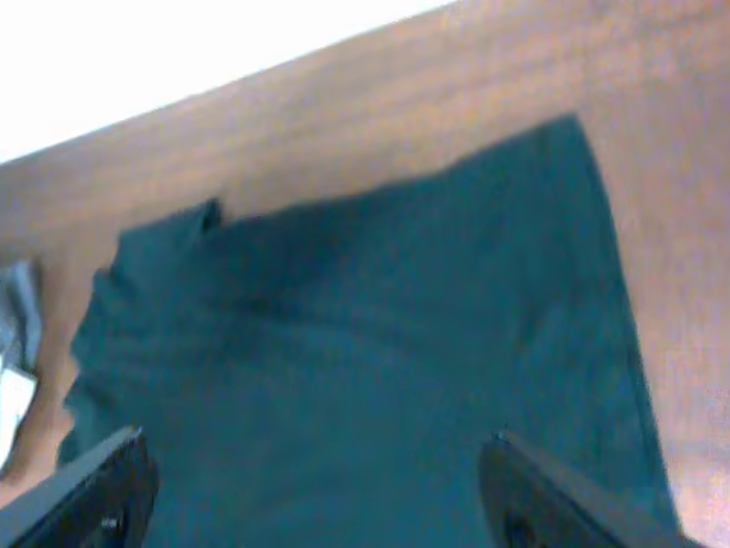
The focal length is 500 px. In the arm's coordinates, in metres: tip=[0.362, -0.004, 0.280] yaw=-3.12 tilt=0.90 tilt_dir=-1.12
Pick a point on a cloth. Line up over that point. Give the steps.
Cloth: at (320, 341)
Spot straight below the gripper: (510, 459)
Offset right in the picture ~ -0.148 m
Offset up in the picture ~ 0.097 m
Picture right, in the arm's axes = (cos(yaw), sin(yaw)) = (cos(-3.12), sin(-3.12)) = (-1.000, -0.022)
Picture up, in the arm's axes = (-sin(yaw), cos(yaw)) = (0.022, -1.000)
Move = offset right * picture right + offset up * picture up = -0.148 * (-1.000, -0.022) + 0.097 * (0.022, -1.000) = (0.150, -0.094) m
Target = tip + move = (0.362, -0.004) + (0.150, -0.094) = (0.512, -0.098) m
Distance to move = sqrt(0.150**2 + (-0.094)**2) = 0.177 m
Lined up to begin with (within 0.02 m)? 0.177 >= 0.02, so no
